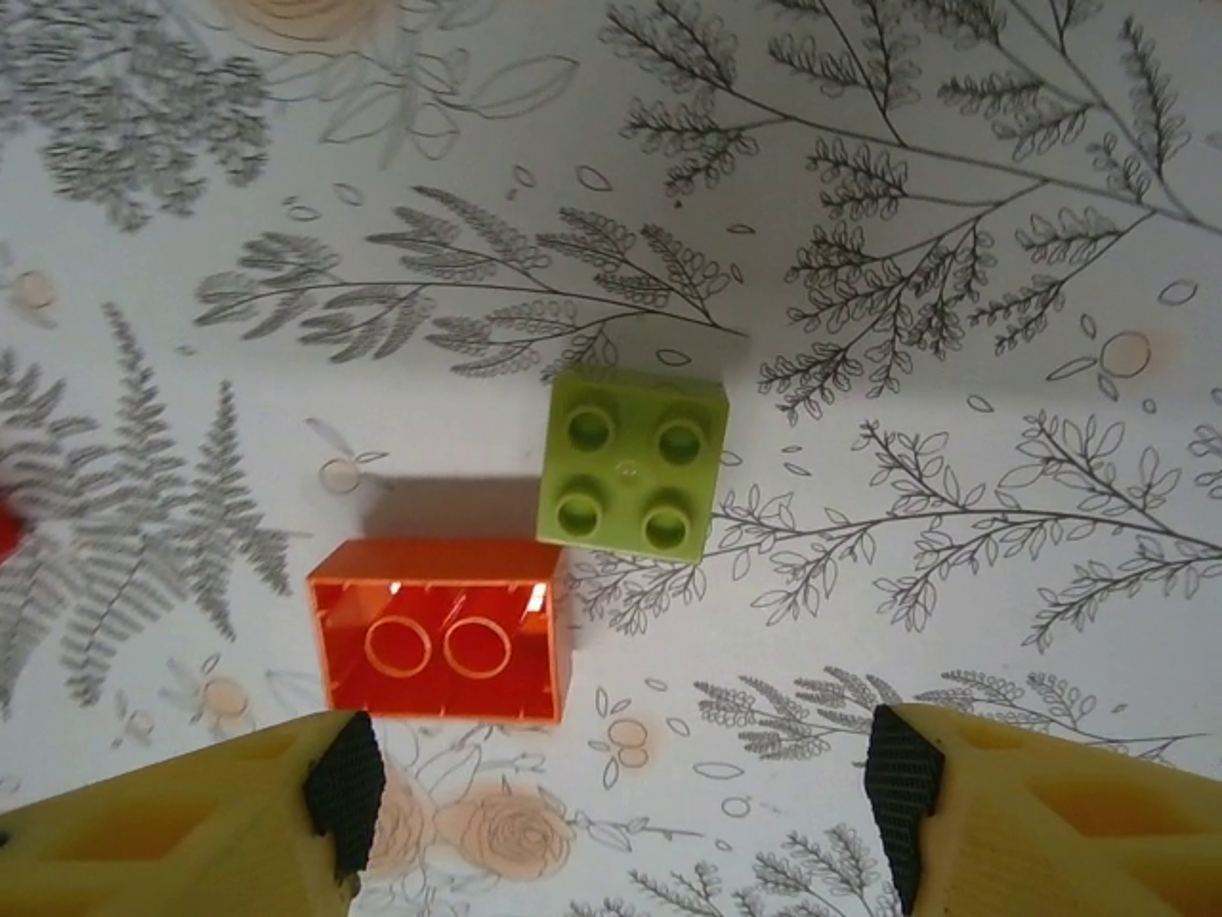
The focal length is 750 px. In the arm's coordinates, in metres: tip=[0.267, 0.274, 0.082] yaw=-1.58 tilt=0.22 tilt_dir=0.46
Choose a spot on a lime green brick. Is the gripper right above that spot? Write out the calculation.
Lime green brick: pixel (640, 461)
Spot straight below the gripper: (653, 547)
Error right in the image ≈ -0.001 m
Error up in the image ≈ 0.024 m
Image right, in the arm's axes = (cos(yaw), sin(yaw)) = (cos(-1.58), sin(-1.58)) = (-0.009, -1.000)
Image up, in the arm's axes = (-sin(yaw), cos(yaw)) = (1.000, -0.009)
Move = error right × image right + error up × image up = -0.001 × (-0.009, -1.000) + 0.024 × (1.000, -0.009) = (0.024, 0.001) m
Goal = tip + move = (0.267, 0.274) + (0.024, 0.001) = (0.291, 0.275) m
Distance to move = √(0.024² + 0.001²) = 0.024 m
Lined up (within 0.02 m)? 0.024 ≥ 0.02, so no
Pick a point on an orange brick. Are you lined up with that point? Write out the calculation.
Orange brick: pixel (442, 627)
Spot straight below the gripper: (653, 547)
Error right in the image ≈ -0.040 m
Error up in the image ≈ -0.009 m
Image right, in the arm's axes = (cos(yaw), sin(yaw)) = (cos(-1.58), sin(-1.58)) = (-0.009, -1.000)
Image up, in the arm's axes = (-sin(yaw), cos(yaw)) = (1.000, -0.009)
Move = error right × image right + error up × image up = -0.040 × (-0.009, -1.000) + (-0.009) × (1.000, -0.009) = (-0.009, 0.040) m
Goal = tip + move = (0.267, 0.274) + (-0.009, 0.040) = (0.258, 0.314) m
Distance to move = √((-0.009)² + 0.040²) = 0.041 m
Lined up (within 0.02 m)? 0.041 ≥ 0.02, so no
